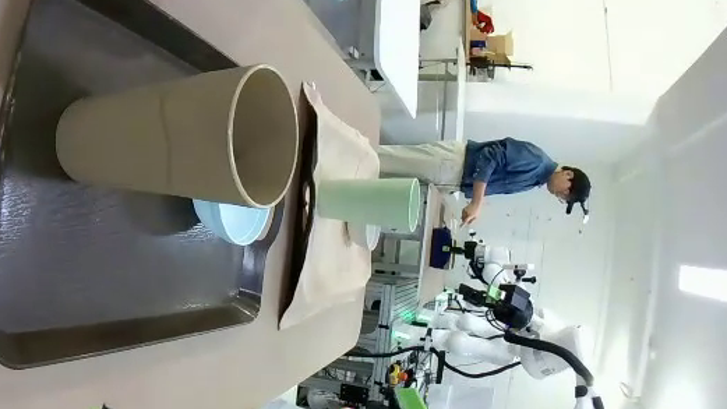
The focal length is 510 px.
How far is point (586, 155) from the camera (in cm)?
428.4
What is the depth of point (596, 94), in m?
3.621
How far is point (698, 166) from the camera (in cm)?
275.2
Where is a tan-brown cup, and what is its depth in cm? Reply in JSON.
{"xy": [168, 140], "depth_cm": 27.7}
